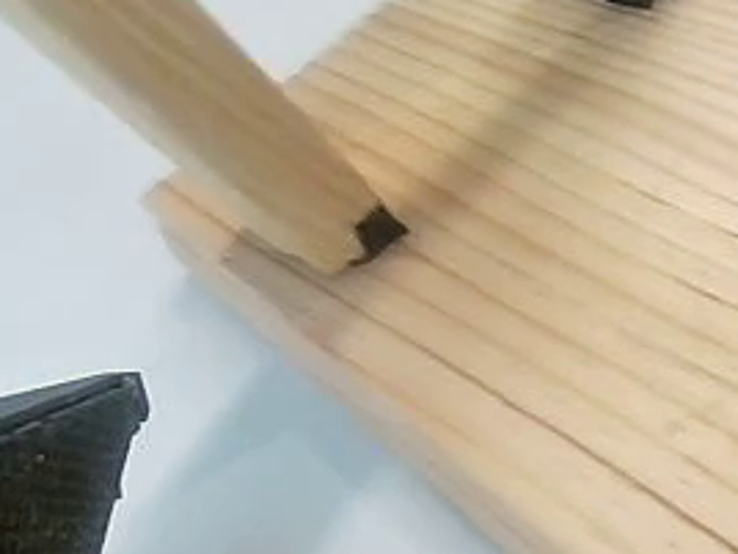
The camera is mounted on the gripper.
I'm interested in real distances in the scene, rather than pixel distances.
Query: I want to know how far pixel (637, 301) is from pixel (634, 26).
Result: 7.8 cm
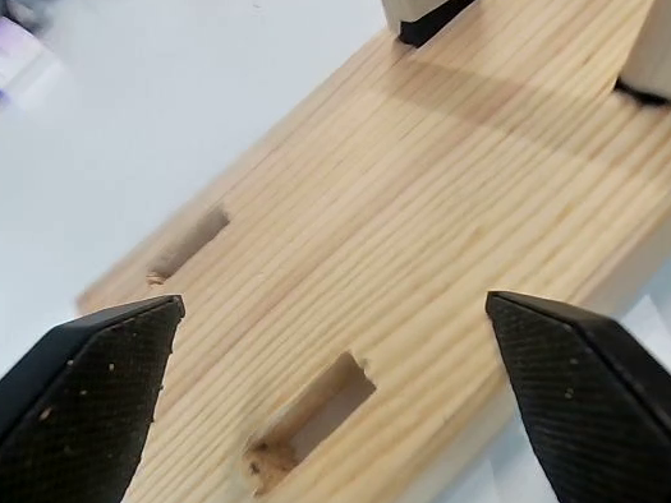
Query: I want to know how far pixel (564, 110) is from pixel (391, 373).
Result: 9.4 cm
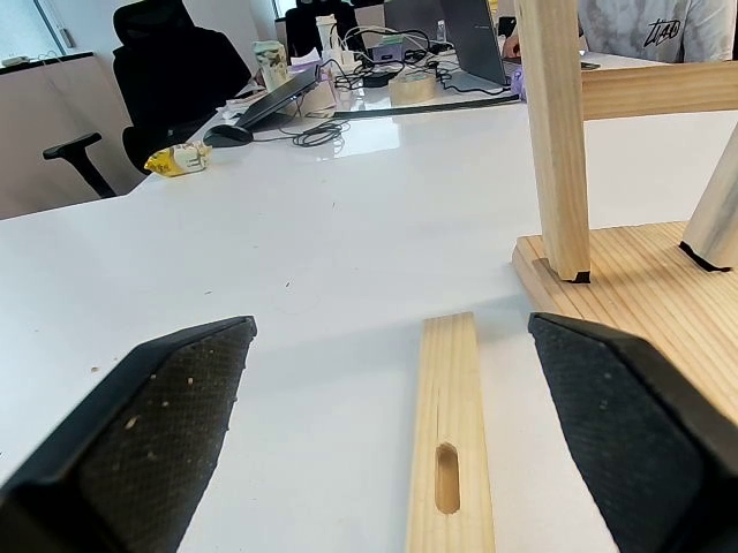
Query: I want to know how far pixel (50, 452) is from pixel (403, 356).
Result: 19.5 cm
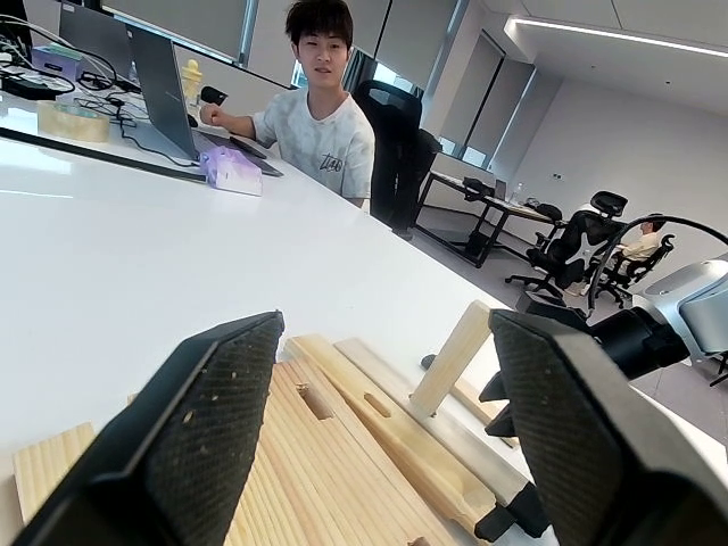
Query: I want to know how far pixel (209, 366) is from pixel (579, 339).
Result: 7.2 cm
